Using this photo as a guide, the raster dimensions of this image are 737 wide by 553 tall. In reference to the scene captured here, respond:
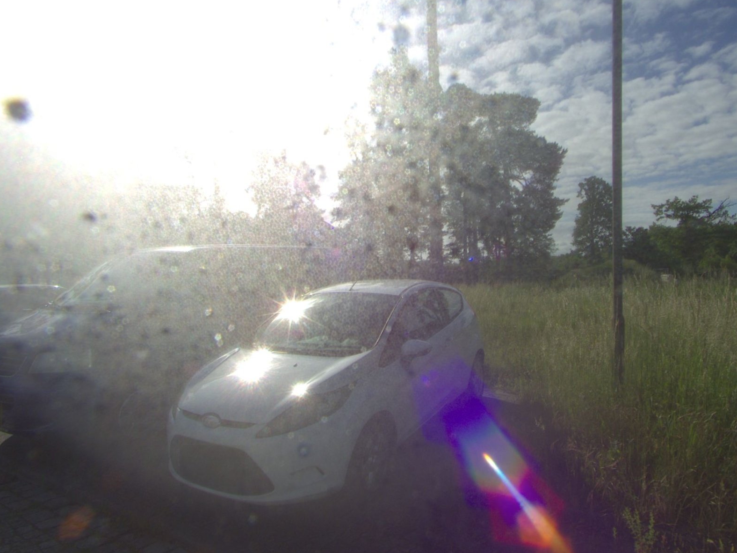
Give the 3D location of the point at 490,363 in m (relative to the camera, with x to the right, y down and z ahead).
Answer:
(1.73, 1.18, 6.45)

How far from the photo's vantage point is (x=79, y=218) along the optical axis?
36.0 metres

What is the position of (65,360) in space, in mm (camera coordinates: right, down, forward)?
(-2630, 698, 4002)

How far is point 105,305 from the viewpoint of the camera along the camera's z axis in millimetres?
4452

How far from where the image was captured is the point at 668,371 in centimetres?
374

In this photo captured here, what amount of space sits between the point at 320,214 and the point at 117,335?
5863 centimetres

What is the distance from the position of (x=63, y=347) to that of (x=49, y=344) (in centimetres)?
16

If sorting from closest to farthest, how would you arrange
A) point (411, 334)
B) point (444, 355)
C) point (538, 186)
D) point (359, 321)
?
point (444, 355)
point (411, 334)
point (359, 321)
point (538, 186)

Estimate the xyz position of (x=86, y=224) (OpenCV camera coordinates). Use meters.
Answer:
(-21.60, -3.84, 35.50)

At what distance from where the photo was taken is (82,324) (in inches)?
164

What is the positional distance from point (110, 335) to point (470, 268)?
164ft

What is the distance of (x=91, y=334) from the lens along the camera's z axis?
4.02m

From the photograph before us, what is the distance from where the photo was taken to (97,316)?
4278 millimetres

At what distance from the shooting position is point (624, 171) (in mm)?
3977

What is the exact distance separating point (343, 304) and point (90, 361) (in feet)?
8.26

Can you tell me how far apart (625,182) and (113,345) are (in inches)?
186

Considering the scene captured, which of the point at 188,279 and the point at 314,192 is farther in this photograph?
the point at 314,192

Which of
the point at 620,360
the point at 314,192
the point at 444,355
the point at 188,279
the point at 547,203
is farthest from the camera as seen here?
the point at 314,192

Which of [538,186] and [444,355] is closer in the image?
[444,355]

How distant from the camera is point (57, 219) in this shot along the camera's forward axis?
79.3 ft

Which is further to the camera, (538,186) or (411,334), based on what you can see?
(538,186)

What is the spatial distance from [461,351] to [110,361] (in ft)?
10.9

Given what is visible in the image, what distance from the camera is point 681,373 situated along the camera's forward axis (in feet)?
12.2
